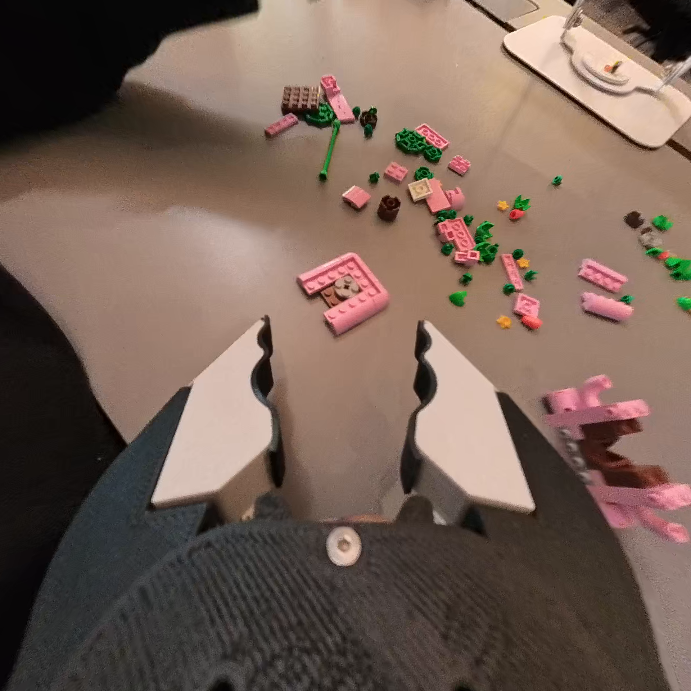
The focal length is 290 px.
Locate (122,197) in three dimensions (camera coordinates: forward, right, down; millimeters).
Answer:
(198, -153, -101)

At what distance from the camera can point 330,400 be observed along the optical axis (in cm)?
17.0

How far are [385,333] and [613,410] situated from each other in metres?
0.125

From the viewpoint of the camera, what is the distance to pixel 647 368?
213 mm

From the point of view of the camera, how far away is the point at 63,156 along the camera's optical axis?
20.2cm

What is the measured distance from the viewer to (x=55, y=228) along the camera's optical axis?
18.2cm

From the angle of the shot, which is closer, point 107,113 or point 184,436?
point 184,436

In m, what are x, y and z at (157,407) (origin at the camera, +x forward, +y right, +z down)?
(0.155, -0.100, 0.033)

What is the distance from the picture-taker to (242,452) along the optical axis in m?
0.070

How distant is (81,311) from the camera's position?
0.167 metres

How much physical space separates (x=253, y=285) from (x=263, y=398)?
0.108m

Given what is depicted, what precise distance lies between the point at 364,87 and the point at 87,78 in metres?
0.224

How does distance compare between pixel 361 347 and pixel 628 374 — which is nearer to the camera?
pixel 361 347

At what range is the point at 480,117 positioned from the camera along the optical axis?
29.8 cm

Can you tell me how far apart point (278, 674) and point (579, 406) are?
7.92 inches

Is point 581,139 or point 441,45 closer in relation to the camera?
point 581,139

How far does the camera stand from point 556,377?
0.199m
